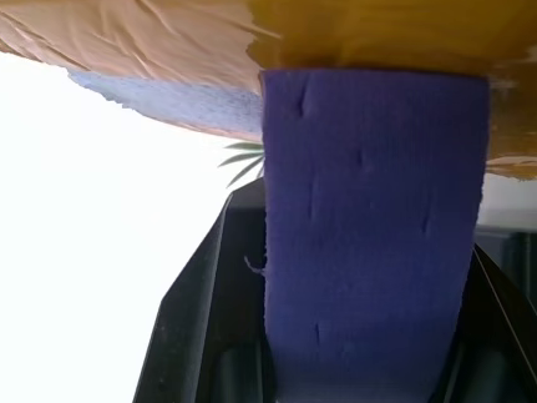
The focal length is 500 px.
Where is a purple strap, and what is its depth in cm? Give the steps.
Pixel: (375, 152)
Edges: (268, 246), (471, 246)
Apparent span = 471 - 268 = 203 px
Physical span ≈ 2.3 cm
Distance = focal length * physical span / apparent span = 500 * 2.3 / 203 = 5.7 cm
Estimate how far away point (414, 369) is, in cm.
6.2
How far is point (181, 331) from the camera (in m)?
0.057
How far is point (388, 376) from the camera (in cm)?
6.2
